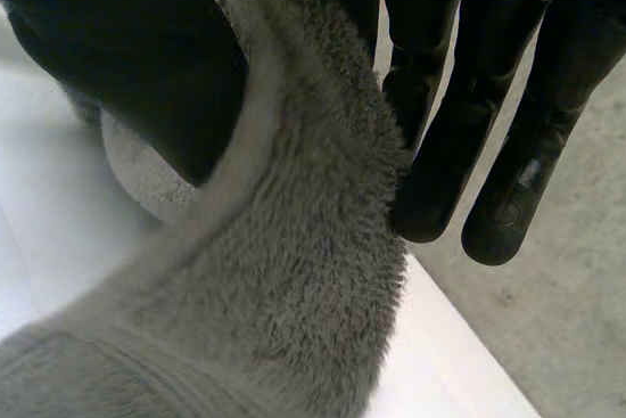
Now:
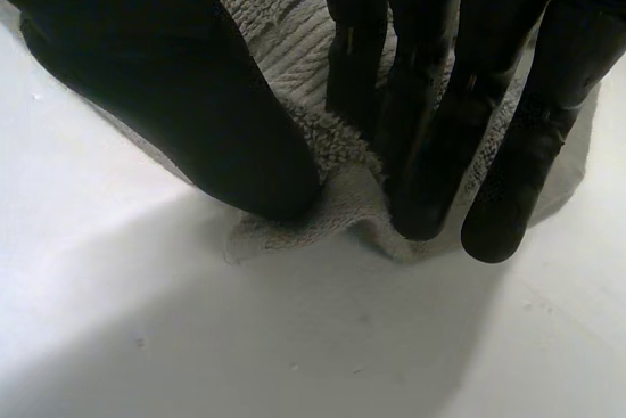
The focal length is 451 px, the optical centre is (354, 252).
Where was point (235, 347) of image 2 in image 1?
out of view
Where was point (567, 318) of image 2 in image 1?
out of view
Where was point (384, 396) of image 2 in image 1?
out of view
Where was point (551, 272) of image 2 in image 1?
out of view
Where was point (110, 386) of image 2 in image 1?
out of view
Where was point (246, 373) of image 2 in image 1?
out of view
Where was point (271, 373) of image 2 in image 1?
out of view
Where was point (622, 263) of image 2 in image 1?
out of view
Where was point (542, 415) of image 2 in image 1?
out of view
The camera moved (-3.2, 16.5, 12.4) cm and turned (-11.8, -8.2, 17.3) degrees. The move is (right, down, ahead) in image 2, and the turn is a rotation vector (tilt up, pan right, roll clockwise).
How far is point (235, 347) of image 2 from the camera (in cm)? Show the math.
Match in image 1: out of view, so can't triangulate
Depth by eye ~ 19.4 cm
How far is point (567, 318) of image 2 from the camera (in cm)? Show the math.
Match in image 1: out of view, so can't triangulate
Depth by eye ~ 24.0 cm
